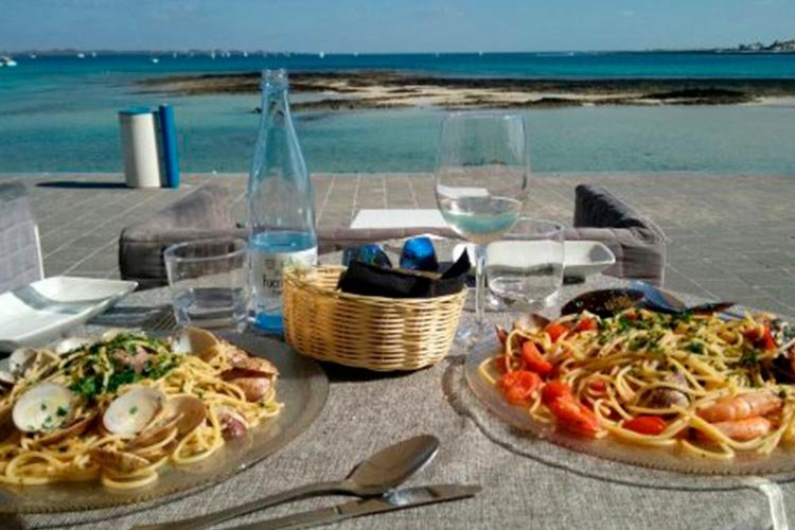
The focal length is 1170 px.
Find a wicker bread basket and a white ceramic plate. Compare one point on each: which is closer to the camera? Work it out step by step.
Wicker bread basket: at (366, 323), depth ≈ 98.4 cm
White ceramic plate: at (571, 264), depth ≈ 129.6 cm
Comparison: 98.4 < 129.6
Closer to the camera: wicker bread basket
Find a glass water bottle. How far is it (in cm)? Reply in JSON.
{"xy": [277, 204], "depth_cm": 129.7}
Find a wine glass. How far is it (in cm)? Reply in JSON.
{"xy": [481, 187], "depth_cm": 103.7}
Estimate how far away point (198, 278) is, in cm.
112.8
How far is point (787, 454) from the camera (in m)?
0.85
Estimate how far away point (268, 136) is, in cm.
122.6
